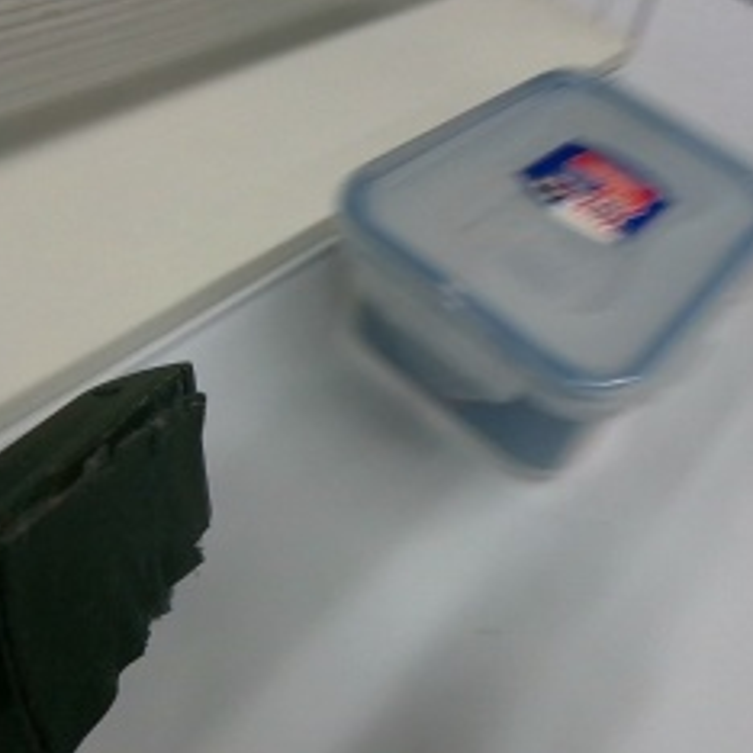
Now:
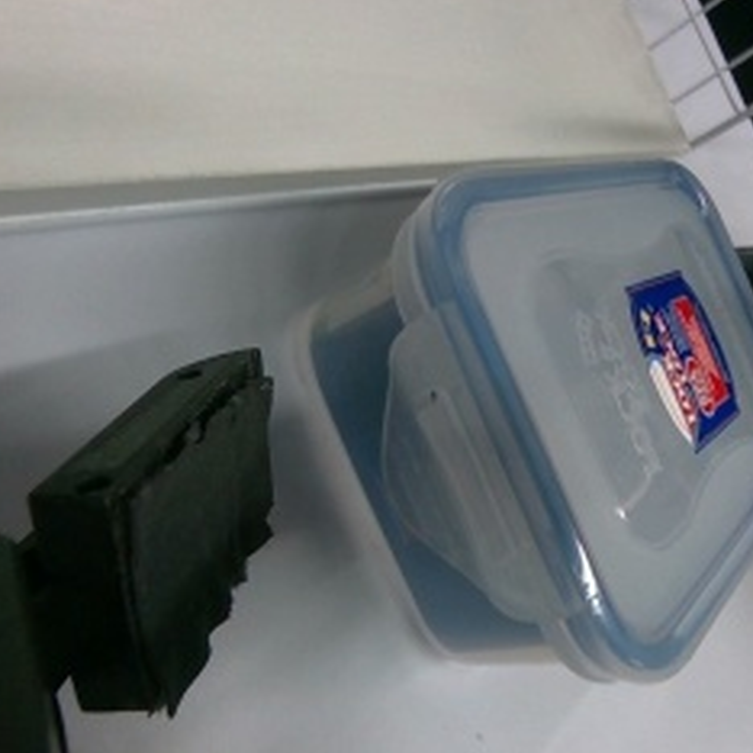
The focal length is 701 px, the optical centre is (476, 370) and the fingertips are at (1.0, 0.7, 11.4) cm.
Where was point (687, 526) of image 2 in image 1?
[636, 292]
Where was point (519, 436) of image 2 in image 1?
[446, 291]
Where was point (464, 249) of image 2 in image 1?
[370, 212]
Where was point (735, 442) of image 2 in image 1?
[684, 221]
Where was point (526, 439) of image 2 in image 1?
[452, 296]
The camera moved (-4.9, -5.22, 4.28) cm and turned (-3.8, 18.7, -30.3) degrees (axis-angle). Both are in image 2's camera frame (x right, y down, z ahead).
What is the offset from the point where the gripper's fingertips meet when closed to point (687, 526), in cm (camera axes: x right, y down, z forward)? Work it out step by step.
Match in image 1: (636, 292)
Lens distortion: small
Without the rotation = (636, 292) rotated by (3.8, -18.7, 30.3) degrees = (444, 280)
Shift in y = 280 - 526 = -246 px
Pixels from centre = 280 - 370 = -90 px
Depth = (focal length · move down - pixels from centre · move ahead) / shift = (701 · (-5.22) - (-90) · 4.28) / (-246) = (-3659.22 - (-385.2)) / (-246) = -3274.02 / (-246) = 13.3 cm
Right of the camera = (x - centre x) · depth / focal length = (687 - 476) · 13.3 / 701 = 4.0 cm
Down from the camera = (y - centre y) · depth / focal length = (526 - 370) · 13.3 / 701 = 3.0 cm
From the fingertips = (right, down, depth) - fingertips = (4.0, 3.0, 13.3) - (1.0, 0.7, 11.4) = (3.0, 2.3, 1.9) cm
Between the fingers? no
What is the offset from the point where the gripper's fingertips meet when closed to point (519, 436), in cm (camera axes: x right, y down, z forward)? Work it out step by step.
Match in image 1: (446, 291)
Lens distortion: small
Without the rotation = (446, 291) rotated by (3.8, -18.7, 30.3) degrees = (276, 172)
Shift in y = 172 - 436 = -264 px
Pixels from centre = 172 - 370 = -198 px
Depth = (focal length · move down - pixels from centre · move ahead) / shift = (701 · (-5.22) - (-198) · 4.28) / (-264) = (-3659.22 - (-847.44)) / (-264) = -2811.78 / (-264) = 10.7 cm
Right of the camera = (x - centre x) · depth / focal length = (519 - 476) · 10.7 / 701 = 0.7 cm
Down from the camera = (y - centre y) · depth / focal length = (436 - 370) · 10.7 / 701 = 1.0 cm
From the fingertips = (right, down, depth) - fingertips = (0.7, 1.0, 10.7) - (1.0, 0.7, 11.4) = (-0.3, 0.3, -0.7) cm
Between the fingers? yes
